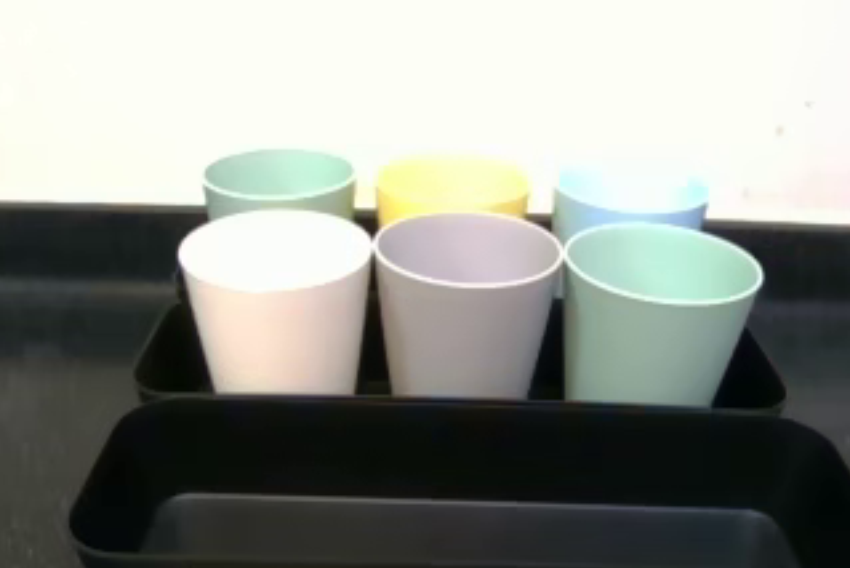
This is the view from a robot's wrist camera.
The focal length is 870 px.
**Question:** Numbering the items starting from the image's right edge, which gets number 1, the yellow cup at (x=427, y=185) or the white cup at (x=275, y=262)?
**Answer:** the yellow cup

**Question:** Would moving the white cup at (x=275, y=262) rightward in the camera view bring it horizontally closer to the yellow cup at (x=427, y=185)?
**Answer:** yes

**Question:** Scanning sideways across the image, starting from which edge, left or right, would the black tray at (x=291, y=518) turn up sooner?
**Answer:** left

